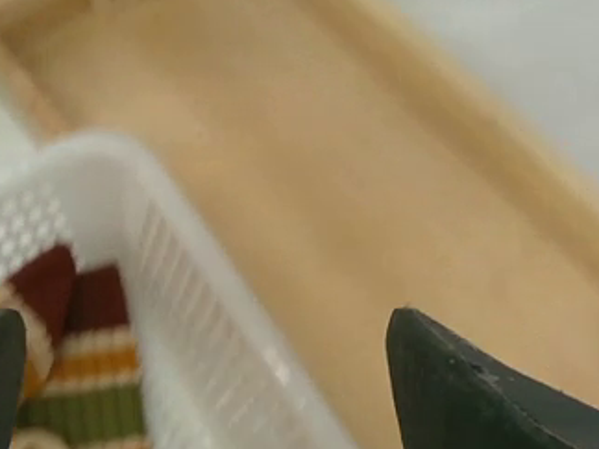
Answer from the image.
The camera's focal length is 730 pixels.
Looking at the point at [283, 91] and the point at [315, 431], what sits nearer the lens is the point at [315, 431].
In the real scene, the point at [268, 228] and the point at [10, 230] are separated by 0.16 m, point to point.
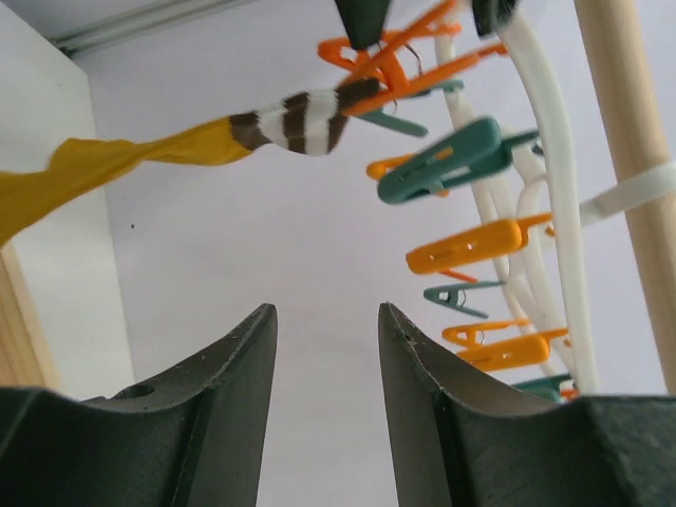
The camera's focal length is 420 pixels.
Looking at the point at [481, 153] and the point at [485, 205], what sits nearer the lens is the point at [481, 153].
In the real scene, the point at [485, 205] and the point at [481, 153] are separated by 0.15 m, point to point.
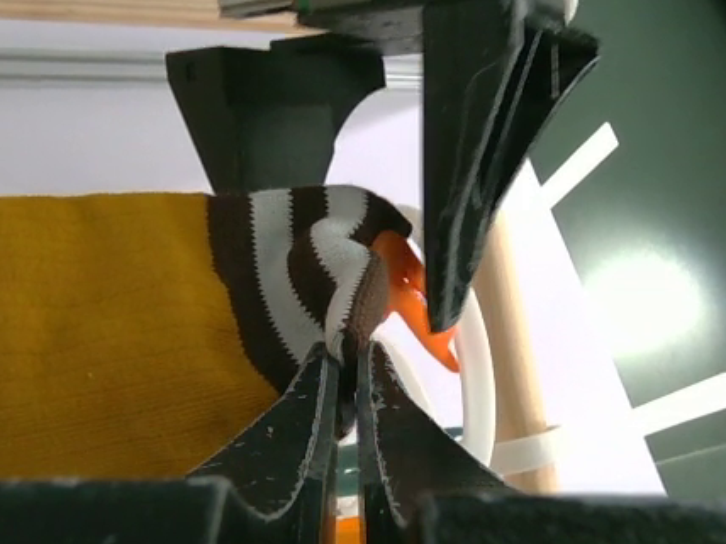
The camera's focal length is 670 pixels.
Looking at the point at [399, 188] and the point at [633, 66], what sits nearer the lens is the point at [399, 188].
In the real scene, the point at [396, 233] and the point at [399, 188] are separated by 0.65 m, point to point.
